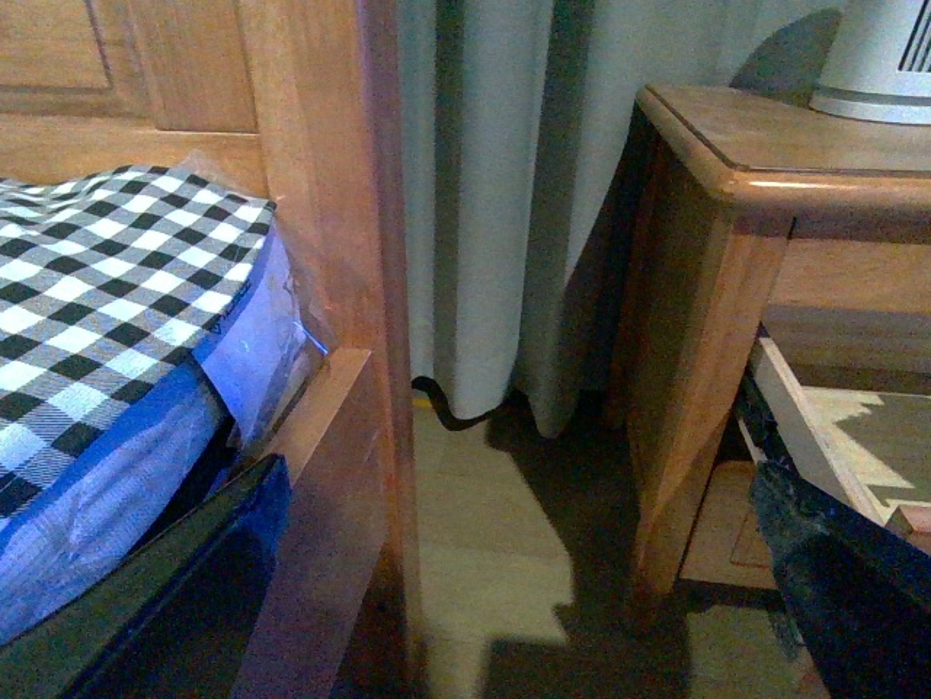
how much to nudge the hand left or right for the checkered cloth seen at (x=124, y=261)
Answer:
0.145 m to the left
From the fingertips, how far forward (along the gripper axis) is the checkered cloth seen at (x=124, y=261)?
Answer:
about 0.142 m
